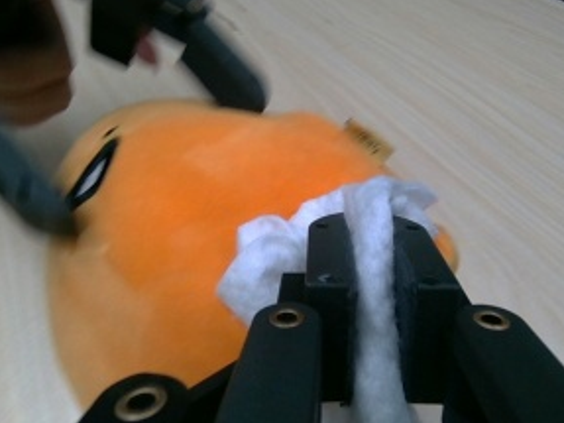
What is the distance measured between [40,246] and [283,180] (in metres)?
0.162

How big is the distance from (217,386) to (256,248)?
0.035 meters

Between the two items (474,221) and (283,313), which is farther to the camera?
(474,221)

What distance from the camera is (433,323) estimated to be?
0.070 meters

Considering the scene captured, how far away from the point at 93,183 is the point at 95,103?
0.195m

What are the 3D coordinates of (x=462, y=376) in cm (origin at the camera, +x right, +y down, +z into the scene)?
(2.8, 2.6, 6.4)

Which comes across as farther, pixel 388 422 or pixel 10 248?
pixel 10 248

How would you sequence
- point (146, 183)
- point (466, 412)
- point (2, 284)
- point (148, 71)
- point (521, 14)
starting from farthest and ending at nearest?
point (521, 14)
point (148, 71)
point (2, 284)
point (146, 183)
point (466, 412)

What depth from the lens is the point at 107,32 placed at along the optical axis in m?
0.178

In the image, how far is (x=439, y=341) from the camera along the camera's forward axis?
0.231 ft

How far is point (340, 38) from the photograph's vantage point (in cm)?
37.1

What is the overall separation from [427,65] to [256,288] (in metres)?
0.313

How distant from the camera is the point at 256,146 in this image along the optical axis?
12.4 centimetres

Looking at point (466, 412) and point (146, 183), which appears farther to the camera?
point (146, 183)

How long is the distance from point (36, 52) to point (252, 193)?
0.126m

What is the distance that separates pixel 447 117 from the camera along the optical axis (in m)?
0.294

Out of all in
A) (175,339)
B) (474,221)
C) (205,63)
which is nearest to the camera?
(175,339)

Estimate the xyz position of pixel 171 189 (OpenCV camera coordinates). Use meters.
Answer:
(-0.032, -0.006, 0.128)

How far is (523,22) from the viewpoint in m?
0.399

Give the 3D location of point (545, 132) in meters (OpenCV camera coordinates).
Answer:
(0.184, -0.055, 0.283)

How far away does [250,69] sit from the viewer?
15.9 cm

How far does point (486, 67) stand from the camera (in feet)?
1.114

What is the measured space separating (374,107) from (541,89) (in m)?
0.140
